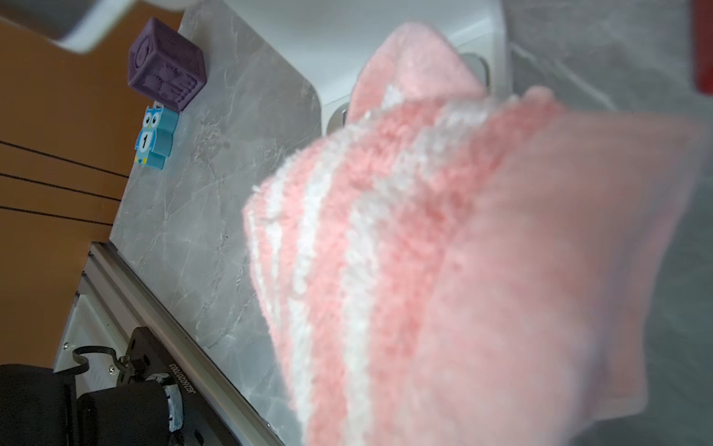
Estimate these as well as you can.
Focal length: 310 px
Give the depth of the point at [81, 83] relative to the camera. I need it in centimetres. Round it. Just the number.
42
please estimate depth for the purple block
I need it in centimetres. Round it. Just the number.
34
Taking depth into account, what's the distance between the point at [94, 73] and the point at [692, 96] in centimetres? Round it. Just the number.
59
